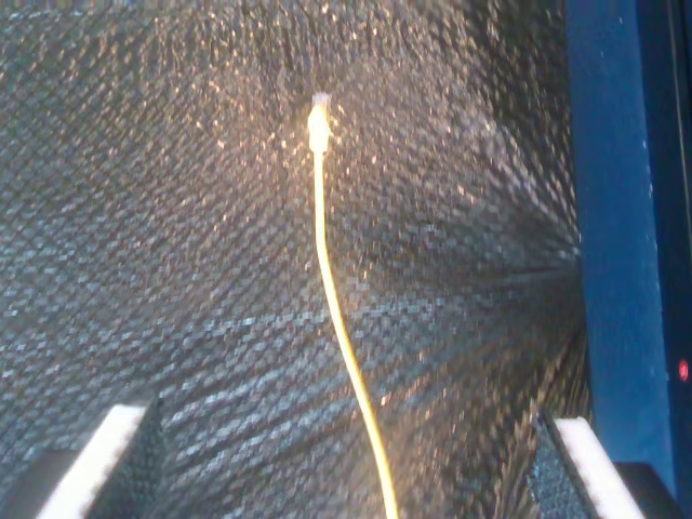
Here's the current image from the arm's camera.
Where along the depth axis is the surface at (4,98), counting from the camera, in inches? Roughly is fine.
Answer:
17
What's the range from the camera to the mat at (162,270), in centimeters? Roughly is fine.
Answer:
43
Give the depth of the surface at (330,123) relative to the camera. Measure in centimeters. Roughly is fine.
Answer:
45
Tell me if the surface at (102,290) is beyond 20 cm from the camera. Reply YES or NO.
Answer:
YES
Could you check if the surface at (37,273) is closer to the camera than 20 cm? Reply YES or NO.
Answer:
NO
